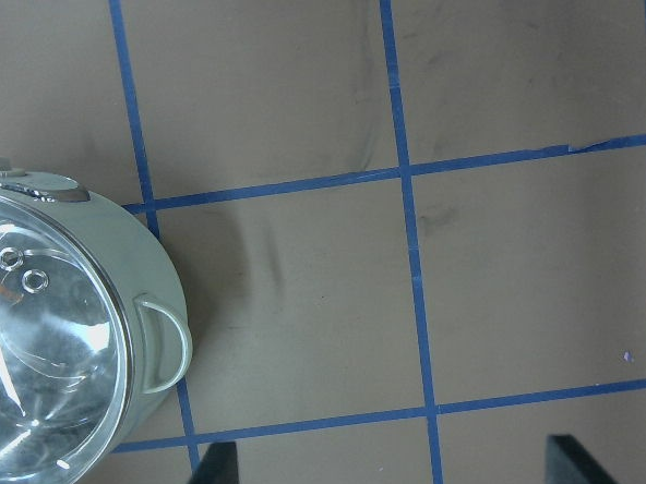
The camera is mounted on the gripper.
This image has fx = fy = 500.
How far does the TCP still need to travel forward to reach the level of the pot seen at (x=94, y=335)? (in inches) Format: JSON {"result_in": 11.3}
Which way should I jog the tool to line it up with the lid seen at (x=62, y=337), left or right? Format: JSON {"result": "left"}
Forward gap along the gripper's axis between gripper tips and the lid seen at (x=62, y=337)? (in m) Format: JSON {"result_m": 0.283}
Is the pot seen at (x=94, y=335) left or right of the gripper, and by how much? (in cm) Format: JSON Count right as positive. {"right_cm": -24.0}
